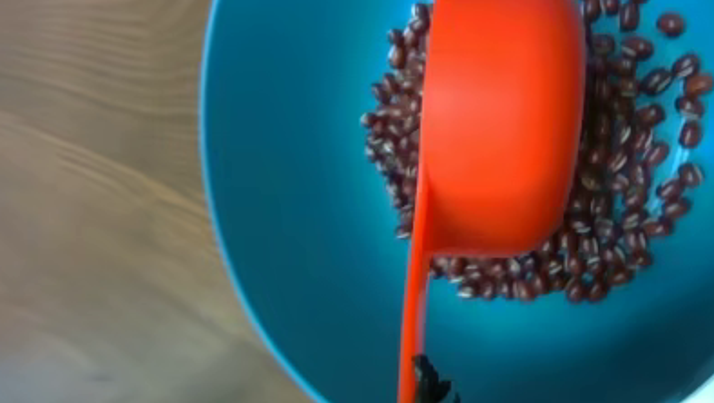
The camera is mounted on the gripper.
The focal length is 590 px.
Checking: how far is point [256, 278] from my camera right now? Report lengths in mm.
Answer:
183 mm
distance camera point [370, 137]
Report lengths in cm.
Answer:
21.3 cm
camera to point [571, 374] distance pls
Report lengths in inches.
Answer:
5.8 in
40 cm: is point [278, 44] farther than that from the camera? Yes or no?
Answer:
No
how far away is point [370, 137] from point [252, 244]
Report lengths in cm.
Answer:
5.8 cm
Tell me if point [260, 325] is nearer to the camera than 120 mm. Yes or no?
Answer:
No
